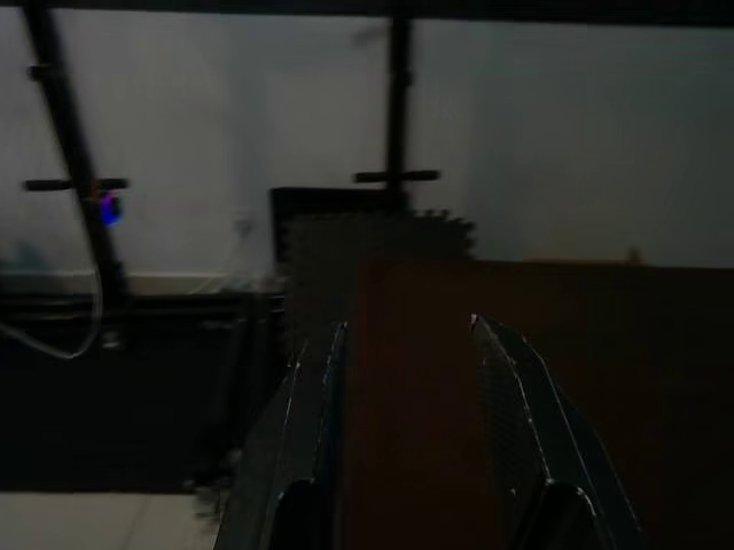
The image puts the spot at pixel 526,361 at a depth of 8.9 centimetres.
The image puts the spot at pixel 205,479 at a depth of 90.7 centimetres.
The image puts the spot at pixel 43,64 at a depth of 101.8 centimetres.
The image puts the spot at pixel 307,361 at a depth of 9.0 centimetres.
The image puts the spot at pixel 139,519 at a depth of 91.1 centimetres.
The image puts the spot at pixel 72,117 at a depth of 108.2 centimetres.
The spot at pixel 301,480 is at a depth of 6.6 centimetres.
The segment joining the spot at pixel 139,519 and the spot at pixel 205,479 has a length of 15.5 centimetres.
